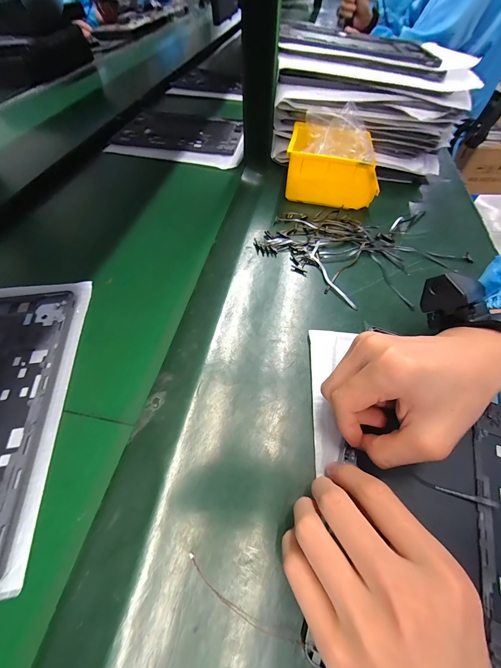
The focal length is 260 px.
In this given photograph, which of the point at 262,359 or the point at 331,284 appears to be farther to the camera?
the point at 331,284

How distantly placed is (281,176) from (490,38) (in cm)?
177.5

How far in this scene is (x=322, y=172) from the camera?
37.1 cm

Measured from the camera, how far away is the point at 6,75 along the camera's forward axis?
691 mm

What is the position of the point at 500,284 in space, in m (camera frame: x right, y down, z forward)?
(0.239, -0.048, 0.252)

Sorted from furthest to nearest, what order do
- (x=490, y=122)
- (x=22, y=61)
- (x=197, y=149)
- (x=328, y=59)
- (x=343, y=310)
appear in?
1. (x=490, y=122)
2. (x=22, y=61)
3. (x=197, y=149)
4. (x=328, y=59)
5. (x=343, y=310)

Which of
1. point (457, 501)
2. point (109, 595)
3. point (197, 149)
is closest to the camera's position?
point (109, 595)

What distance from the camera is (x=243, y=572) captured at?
178 mm

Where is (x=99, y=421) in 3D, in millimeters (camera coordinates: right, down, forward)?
(-134, 77, 233)

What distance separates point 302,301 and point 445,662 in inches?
10.57

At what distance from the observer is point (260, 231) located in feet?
1.221

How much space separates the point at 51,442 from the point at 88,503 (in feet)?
0.204

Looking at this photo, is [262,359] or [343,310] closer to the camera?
[262,359]

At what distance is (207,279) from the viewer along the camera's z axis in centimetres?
31.6

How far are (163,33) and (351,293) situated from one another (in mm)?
1681

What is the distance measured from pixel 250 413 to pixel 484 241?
15.78 inches

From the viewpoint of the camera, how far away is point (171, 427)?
8.74 inches

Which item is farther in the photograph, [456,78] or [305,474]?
[456,78]

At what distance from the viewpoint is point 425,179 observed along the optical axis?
1.516 ft

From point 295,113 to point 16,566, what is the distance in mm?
587

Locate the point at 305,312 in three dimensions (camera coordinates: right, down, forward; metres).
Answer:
(0.063, -0.024, 0.301)

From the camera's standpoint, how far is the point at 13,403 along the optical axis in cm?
23.7

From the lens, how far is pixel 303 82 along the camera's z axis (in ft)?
1.230
